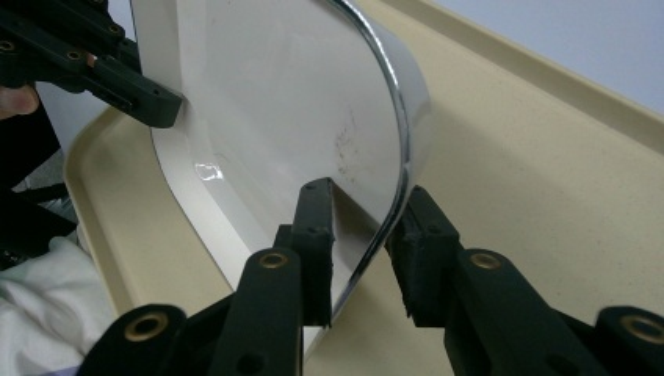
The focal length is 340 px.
<question>I'm trying to figure out if pixel column 483, row 88 or pixel column 642, row 262 is closer to the camera. Which? Tell me briefly.</question>
<answer>Should be pixel column 642, row 262.</answer>
<question>I'm trying to figure out if pixel column 317, row 243 or pixel column 567, row 50 is closer to the camera. Which? Tell me briefly.</question>
<answer>Should be pixel column 317, row 243.</answer>
<question>I'm trying to figure out if pixel column 584, row 318 or pixel column 470, row 38 is closer to the camera. Which? Tell me briefly.</question>
<answer>Should be pixel column 584, row 318.</answer>
<question>How far are pixel column 317, row 243 and pixel column 456, row 22 from each other? Report lengths in centimeters. Tell me briefly.</question>
<answer>Close to 17.5 centimetres.</answer>
<question>Please report the distance between the lens and pixel column 456, row 22. Report lengths in centimeters. Tell me briefly.</question>
<answer>It's roughly 19.3 centimetres from the lens.</answer>
<question>Tell me how far it is between pixel column 567, row 50 and pixel column 642, row 262. Report lengths in centimeters. Tell me briefly.</question>
<answer>Approximately 11.0 centimetres.</answer>
